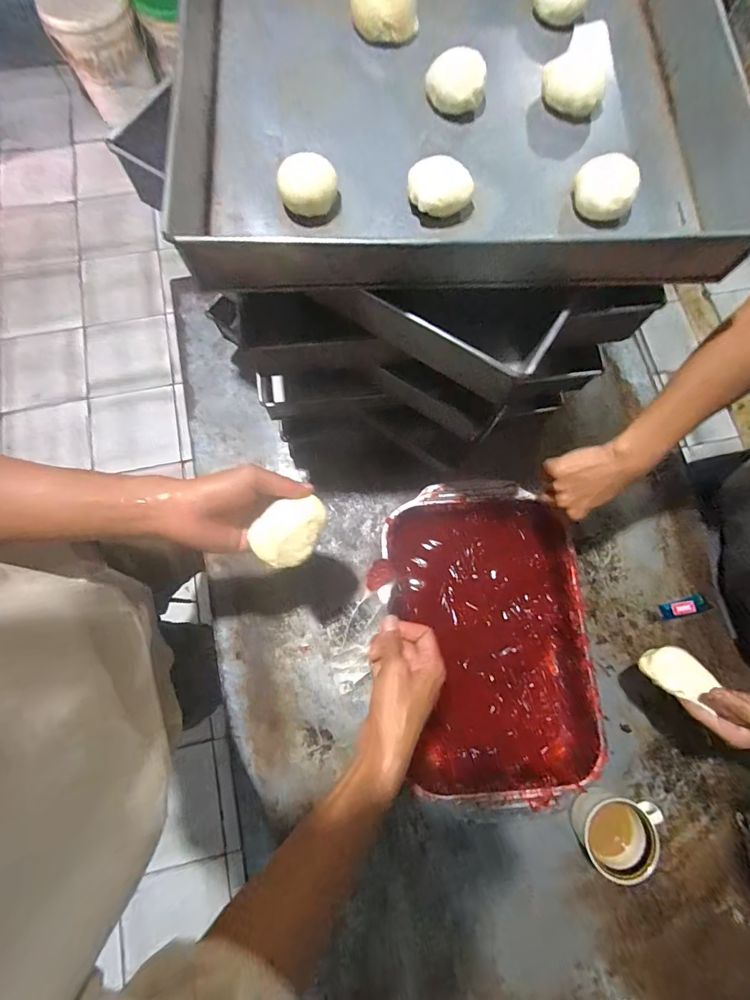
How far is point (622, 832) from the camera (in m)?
0.521
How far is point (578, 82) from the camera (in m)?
0.378
